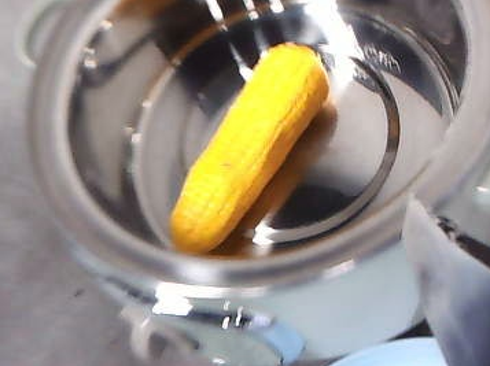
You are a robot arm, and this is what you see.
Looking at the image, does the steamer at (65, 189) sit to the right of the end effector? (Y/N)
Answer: N
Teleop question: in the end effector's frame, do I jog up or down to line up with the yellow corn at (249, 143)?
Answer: down
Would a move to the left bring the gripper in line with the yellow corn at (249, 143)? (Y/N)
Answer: N
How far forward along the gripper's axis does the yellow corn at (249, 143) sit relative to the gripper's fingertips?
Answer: about 18.0 centimeters
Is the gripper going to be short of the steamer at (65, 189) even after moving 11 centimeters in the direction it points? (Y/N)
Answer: Y
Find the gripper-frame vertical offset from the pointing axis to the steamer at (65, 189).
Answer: down 7.3 centimeters
